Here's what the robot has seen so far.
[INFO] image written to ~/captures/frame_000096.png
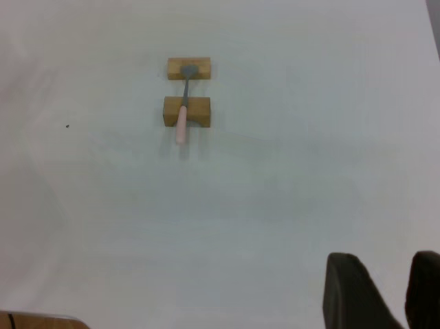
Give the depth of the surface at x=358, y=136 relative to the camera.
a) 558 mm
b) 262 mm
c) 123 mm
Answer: a
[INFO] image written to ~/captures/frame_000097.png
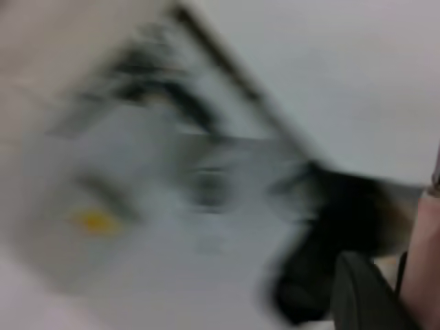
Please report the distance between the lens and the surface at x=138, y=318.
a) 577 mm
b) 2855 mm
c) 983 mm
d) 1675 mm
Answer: b
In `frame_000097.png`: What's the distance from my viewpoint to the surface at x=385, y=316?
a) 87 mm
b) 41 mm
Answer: a
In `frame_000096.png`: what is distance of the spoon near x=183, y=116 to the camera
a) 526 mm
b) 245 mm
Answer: a
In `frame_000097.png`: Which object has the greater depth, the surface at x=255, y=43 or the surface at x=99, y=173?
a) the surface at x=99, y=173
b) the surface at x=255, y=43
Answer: a
